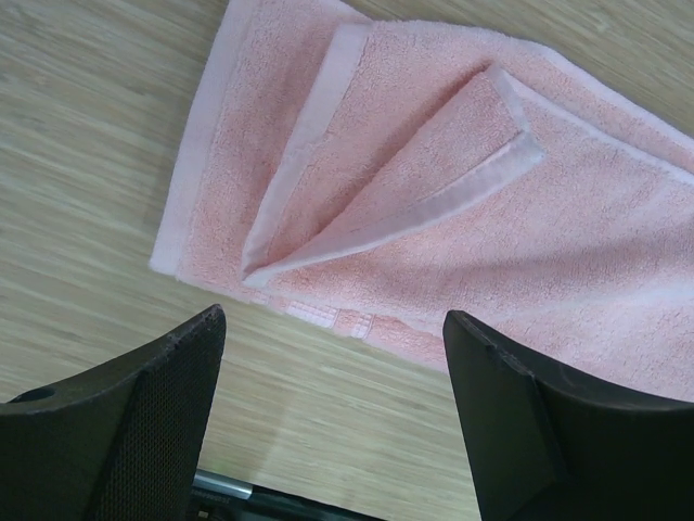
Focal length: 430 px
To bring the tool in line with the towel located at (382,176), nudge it right.
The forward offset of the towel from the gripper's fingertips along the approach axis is 11.7 centimetres.
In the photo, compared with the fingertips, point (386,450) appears lower.
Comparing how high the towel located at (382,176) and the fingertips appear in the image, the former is higher.
